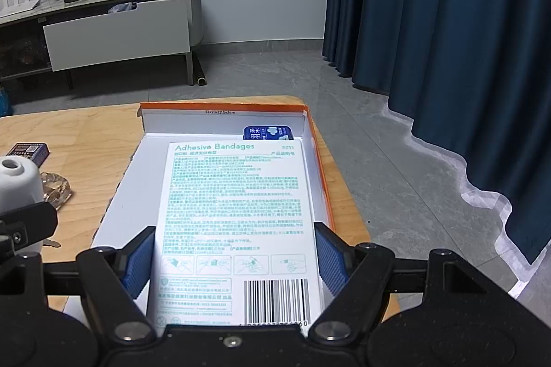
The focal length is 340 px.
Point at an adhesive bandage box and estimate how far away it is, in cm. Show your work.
Location: (238, 232)
Endpoints: (156, 229), (313, 229)
Size in pixels = 313 - 156 = 157 px
True size ≈ 6.3 cm
Distance from the camera = focal length · true size / size in pixels = 340 · 6.3 / 157 = 13.6 cm
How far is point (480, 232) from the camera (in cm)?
78.7
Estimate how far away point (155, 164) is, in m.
0.426
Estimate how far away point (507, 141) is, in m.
0.771
